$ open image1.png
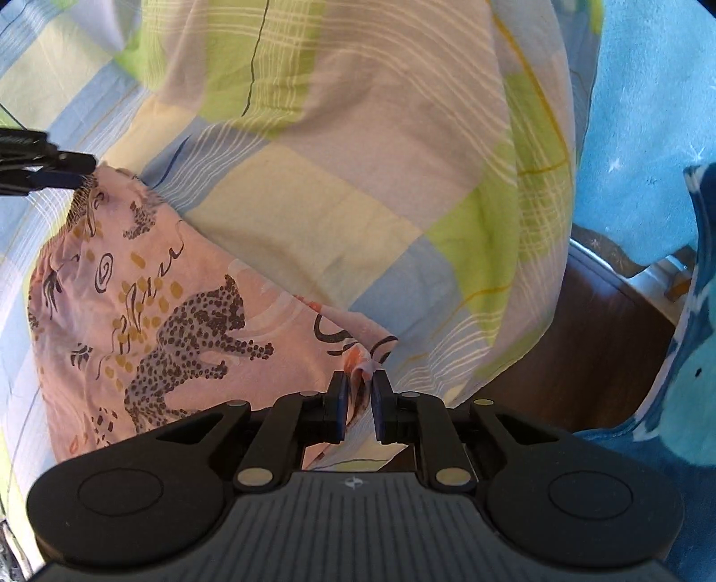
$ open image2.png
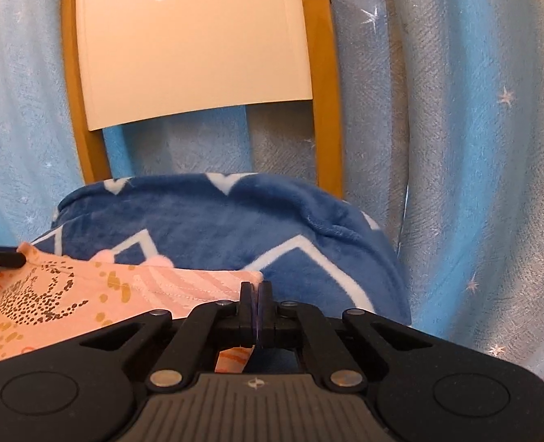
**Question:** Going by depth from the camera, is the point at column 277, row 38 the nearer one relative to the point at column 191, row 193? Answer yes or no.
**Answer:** Yes.

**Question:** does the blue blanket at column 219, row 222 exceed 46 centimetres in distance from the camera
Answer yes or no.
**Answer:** No.

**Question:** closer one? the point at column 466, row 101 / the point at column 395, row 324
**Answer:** The point at column 395, row 324.

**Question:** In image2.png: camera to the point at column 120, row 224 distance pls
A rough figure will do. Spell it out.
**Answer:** Thirty-one centimetres.

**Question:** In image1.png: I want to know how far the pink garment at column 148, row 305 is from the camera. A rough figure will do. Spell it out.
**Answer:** Eighteen centimetres.

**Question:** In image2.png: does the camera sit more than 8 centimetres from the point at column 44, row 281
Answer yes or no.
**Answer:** Yes.

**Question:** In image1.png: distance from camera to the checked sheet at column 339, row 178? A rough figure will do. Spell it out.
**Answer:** Nineteen centimetres.

